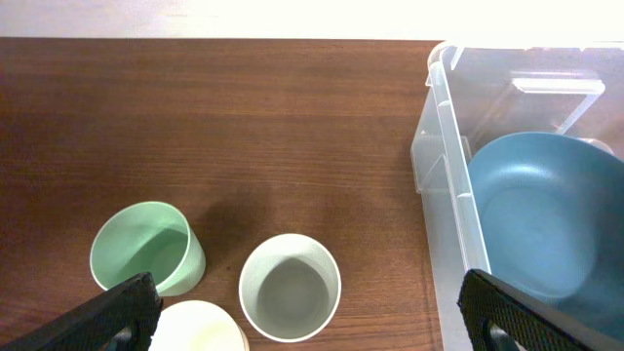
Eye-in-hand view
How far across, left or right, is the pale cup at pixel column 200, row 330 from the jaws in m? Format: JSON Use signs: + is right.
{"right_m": -0.100}
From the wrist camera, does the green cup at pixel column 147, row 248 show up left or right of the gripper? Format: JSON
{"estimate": "left"}
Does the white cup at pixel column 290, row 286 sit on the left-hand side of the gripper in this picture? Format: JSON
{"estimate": true}
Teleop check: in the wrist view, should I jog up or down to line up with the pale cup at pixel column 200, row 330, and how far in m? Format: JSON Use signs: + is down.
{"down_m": 0.176}
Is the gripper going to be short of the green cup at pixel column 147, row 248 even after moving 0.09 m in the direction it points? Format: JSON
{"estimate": true}
